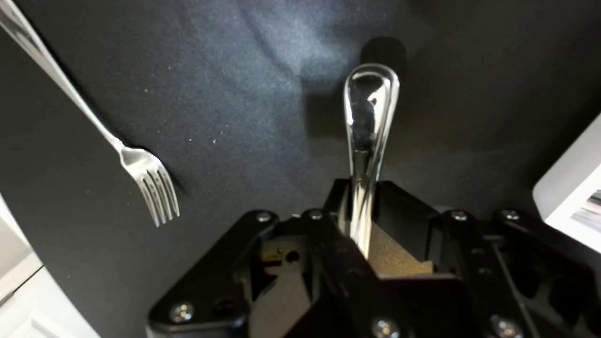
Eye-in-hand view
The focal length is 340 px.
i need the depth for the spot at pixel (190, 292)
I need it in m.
About 0.09 meters.
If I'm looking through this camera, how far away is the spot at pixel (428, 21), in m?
0.17 meters or so.
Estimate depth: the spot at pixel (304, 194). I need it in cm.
23 centimeters, roughly.
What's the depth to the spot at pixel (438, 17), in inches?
I'd say 7 inches.
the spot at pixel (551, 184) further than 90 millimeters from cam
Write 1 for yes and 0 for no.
1
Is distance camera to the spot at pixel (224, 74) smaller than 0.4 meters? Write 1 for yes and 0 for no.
1
